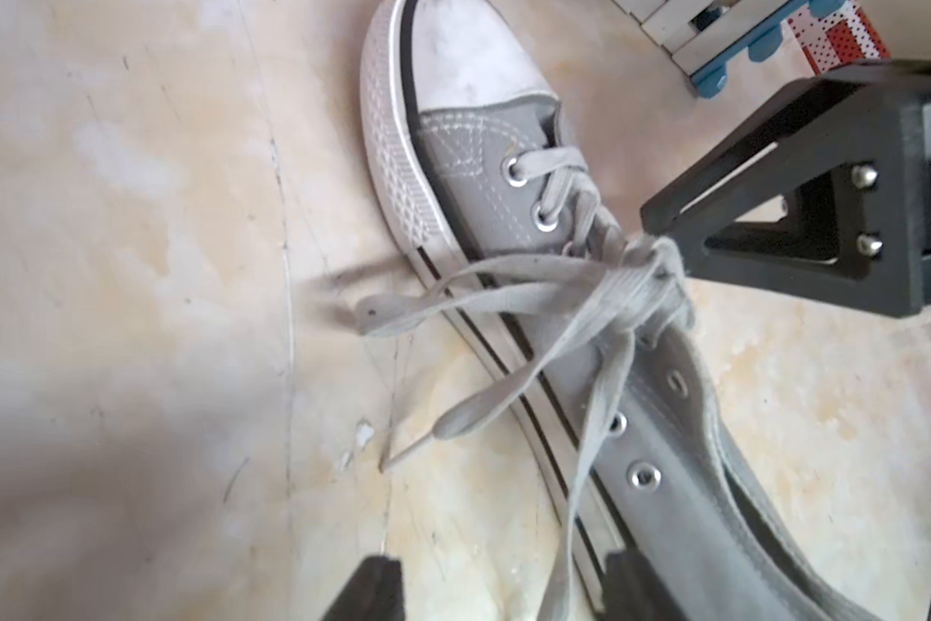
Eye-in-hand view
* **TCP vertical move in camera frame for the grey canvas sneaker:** Up.
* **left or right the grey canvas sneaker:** Right.
